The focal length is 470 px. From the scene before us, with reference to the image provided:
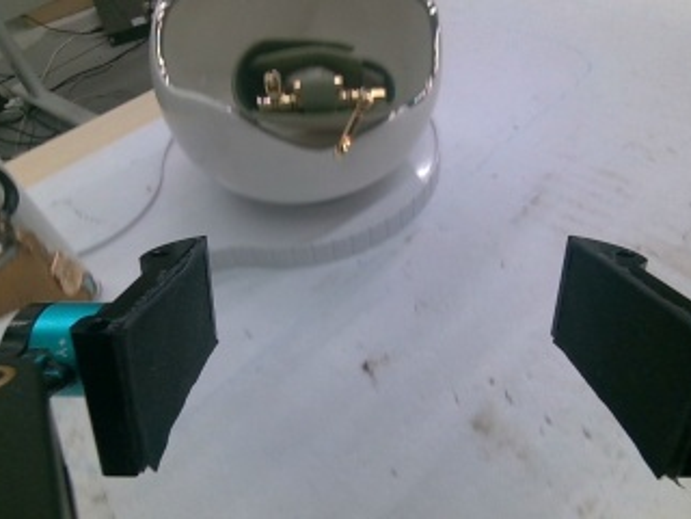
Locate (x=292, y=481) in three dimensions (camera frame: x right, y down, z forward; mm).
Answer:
(-20, 83, 175)

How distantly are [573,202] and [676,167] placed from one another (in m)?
0.069

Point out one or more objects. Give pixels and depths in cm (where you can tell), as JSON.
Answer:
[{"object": "gold-coloured key", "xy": [20, 282], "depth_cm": 17.1}, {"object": "bowl", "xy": [296, 163], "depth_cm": 19.6}, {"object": "dark green pouch", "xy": [312, 81]}]

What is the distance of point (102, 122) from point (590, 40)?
0.389 m

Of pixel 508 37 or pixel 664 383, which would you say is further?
pixel 508 37

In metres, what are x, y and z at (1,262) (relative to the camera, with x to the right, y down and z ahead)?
(-0.123, 0.001, 0.165)

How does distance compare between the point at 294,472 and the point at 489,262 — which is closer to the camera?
the point at 294,472

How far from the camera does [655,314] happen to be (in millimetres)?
77

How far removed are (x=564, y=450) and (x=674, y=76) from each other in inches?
11.36

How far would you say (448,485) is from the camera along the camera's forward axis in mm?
171

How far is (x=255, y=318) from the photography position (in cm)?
22.3

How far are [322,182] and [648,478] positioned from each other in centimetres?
17.1

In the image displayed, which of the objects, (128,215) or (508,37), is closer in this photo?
(128,215)

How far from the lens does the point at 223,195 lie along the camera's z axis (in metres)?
0.259

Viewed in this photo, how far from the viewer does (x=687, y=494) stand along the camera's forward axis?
0.535 ft

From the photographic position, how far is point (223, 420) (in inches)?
7.57

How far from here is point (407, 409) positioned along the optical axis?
0.189 metres

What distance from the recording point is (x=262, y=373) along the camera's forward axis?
0.204 m
